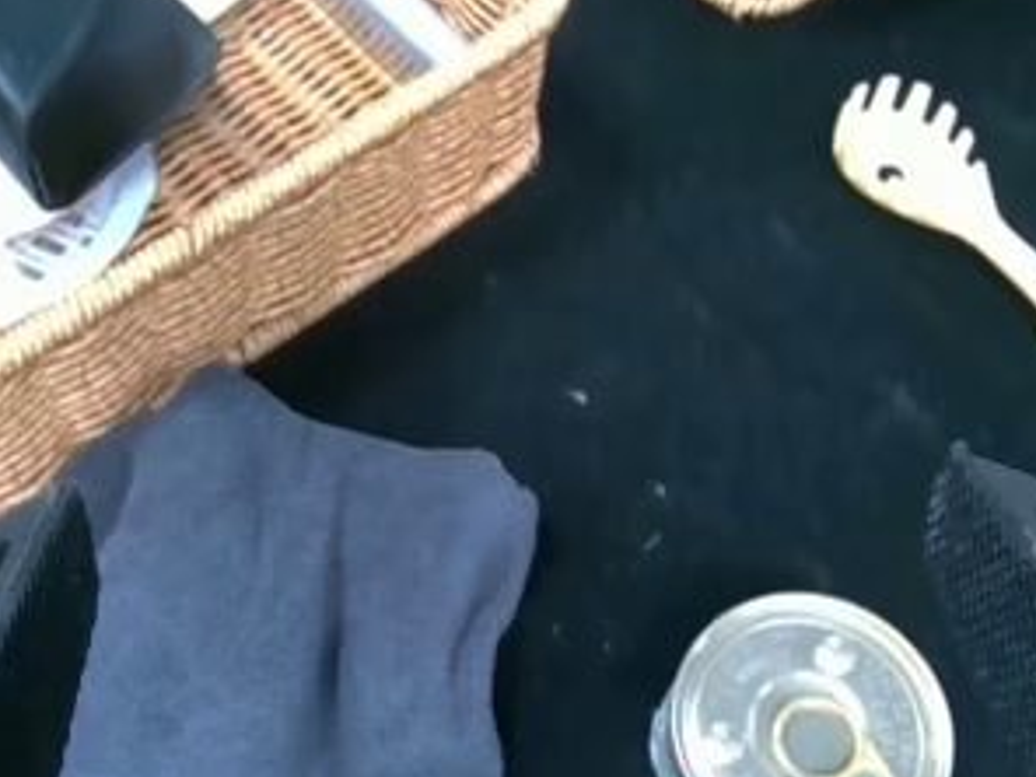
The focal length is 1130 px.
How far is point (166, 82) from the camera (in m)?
0.307
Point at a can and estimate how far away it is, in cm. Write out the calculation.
Position in the image: (803, 726)
Endpoints: (652, 735), (950, 735)
Span in the image = 950 - 652 = 298 px
Physical span ≈ 6.8 cm
Distance from the camera = focal length · physical span / span in the image = 1130 · 6.8 / 298 = 25.8 cm
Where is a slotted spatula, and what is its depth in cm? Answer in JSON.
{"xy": [904, 141], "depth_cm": 35.8}
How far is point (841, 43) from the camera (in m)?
0.397
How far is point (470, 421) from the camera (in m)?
0.334
